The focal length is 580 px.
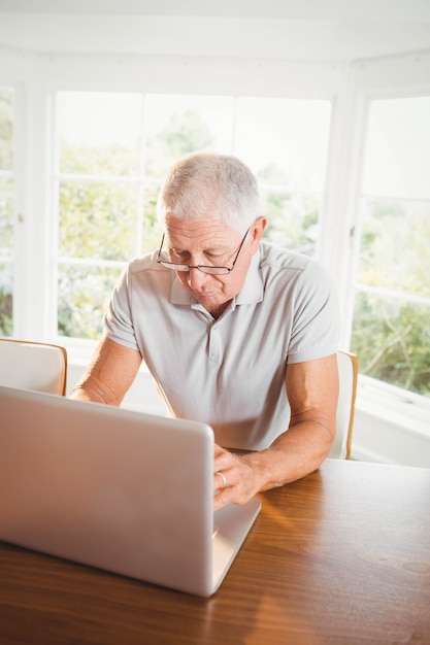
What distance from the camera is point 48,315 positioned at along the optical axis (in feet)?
11.3

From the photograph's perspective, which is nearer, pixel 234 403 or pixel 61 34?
pixel 234 403

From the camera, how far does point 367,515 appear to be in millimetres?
1073

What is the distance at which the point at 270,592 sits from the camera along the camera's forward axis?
2.75ft

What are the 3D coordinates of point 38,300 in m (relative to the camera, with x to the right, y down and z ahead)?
(-1.02, -0.13, 3.38)

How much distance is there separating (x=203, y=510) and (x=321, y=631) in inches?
8.9

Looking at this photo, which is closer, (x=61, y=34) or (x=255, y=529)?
(x=255, y=529)

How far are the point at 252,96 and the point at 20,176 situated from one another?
133cm

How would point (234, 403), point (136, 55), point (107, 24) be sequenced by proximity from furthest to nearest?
1. point (136, 55)
2. point (107, 24)
3. point (234, 403)

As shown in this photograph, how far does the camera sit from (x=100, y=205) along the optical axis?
3287mm

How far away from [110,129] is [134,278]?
1.91 meters

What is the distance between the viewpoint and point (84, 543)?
2.81 feet

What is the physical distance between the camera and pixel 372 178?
114 inches

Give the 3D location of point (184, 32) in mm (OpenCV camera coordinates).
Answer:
(-135, -1264, 2545)

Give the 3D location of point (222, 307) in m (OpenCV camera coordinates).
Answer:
(0.02, -0.04, 1.52)

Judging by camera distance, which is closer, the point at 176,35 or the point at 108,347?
the point at 108,347

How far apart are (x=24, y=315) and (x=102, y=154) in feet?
3.36

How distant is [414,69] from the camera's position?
8.46 feet

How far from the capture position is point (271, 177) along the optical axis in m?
3.10

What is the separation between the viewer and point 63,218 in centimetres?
335

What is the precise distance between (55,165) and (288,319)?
2.31 m

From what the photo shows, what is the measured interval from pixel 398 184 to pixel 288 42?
0.83 meters

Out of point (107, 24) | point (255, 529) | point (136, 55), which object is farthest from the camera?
point (136, 55)
